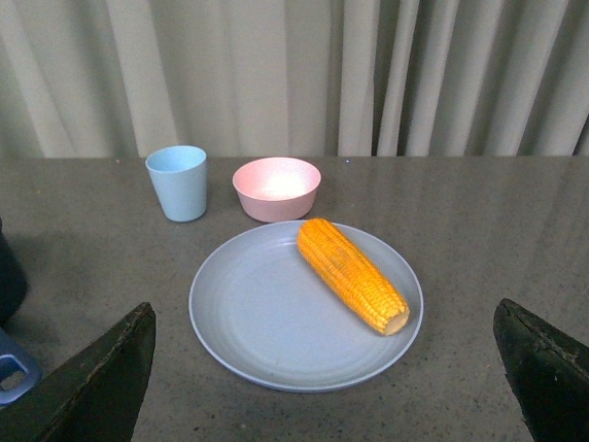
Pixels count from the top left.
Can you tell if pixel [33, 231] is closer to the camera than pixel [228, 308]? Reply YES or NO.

NO

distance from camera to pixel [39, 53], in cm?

The camera is 62.7cm from pixel [39, 53].

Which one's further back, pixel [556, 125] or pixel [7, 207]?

Pixel [556, 125] is the more distant one.

